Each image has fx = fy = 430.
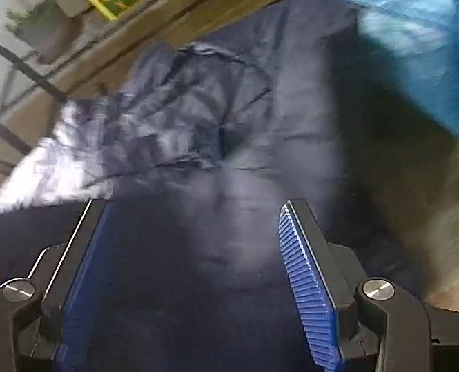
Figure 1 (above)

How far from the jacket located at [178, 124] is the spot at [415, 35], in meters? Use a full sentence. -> The jacket located at [178, 124] lies at a distance from the spot at [415, 35] of about 0.248 m.
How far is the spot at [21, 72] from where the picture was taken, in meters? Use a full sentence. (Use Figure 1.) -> The distance between the lens and the spot at [21, 72] is 1.130 m.
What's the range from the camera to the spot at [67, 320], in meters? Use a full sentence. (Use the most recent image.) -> Along the camera's viewing axis, the spot at [67, 320] is 0.081 m out.
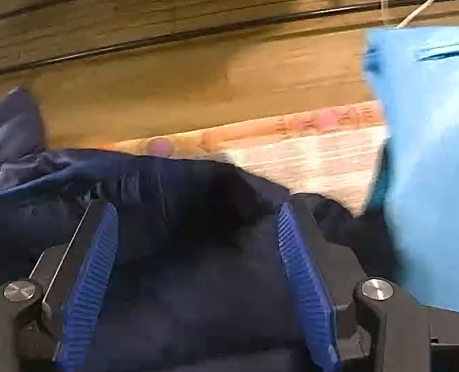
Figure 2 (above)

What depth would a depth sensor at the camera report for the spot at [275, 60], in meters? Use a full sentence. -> From the viewpoint of this photo, the spot at [275, 60] is 0.767 m away.
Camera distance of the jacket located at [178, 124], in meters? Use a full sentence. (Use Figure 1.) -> The jacket located at [178, 124] is at a depth of 0.407 m.
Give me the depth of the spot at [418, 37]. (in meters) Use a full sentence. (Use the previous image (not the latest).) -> Measured from the camera, the spot at [418, 37] is 0.218 m away.
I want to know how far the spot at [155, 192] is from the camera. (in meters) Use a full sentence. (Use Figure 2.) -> The camera is separated from the spot at [155, 192] by 0.198 m.
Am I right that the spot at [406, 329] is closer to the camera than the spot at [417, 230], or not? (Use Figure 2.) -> Yep
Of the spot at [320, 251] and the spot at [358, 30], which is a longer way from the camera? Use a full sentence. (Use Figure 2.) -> When the spot at [320, 251] and the spot at [358, 30] are compared by camera distance, the farther is the spot at [358, 30].
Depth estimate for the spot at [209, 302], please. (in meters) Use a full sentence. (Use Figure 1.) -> Looking through the camera, the spot at [209, 302] is about 0.299 m away.
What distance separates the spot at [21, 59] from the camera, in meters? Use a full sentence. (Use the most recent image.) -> Seen from the camera, the spot at [21, 59] lies at a depth of 0.845 m.
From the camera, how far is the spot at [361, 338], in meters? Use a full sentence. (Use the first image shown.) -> The spot at [361, 338] has a depth from the camera of 0.080 m.
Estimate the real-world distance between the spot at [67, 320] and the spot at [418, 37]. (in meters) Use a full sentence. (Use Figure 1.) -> Going straight from the spot at [67, 320] to the spot at [418, 37] covers 0.227 m.
